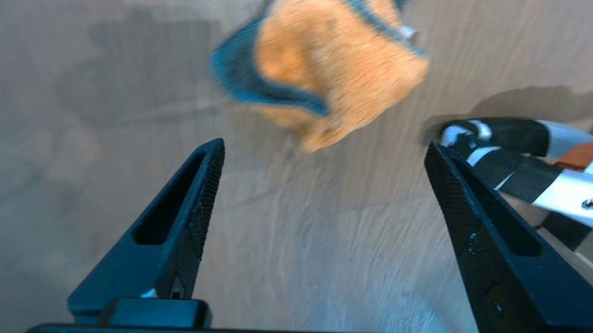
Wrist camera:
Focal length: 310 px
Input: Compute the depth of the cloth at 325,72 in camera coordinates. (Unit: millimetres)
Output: Roughly 199 millimetres from the viewpoint.
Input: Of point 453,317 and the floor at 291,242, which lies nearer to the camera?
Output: The floor at 291,242 is the nearer one.
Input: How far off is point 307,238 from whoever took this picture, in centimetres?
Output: 34.6 centimetres or so.
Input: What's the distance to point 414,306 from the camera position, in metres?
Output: Roughly 0.527 metres.
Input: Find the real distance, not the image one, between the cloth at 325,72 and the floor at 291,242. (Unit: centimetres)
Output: Roughly 20.2 centimetres in a straight line.
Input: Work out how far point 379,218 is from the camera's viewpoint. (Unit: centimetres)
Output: Close to 36.3 centimetres.
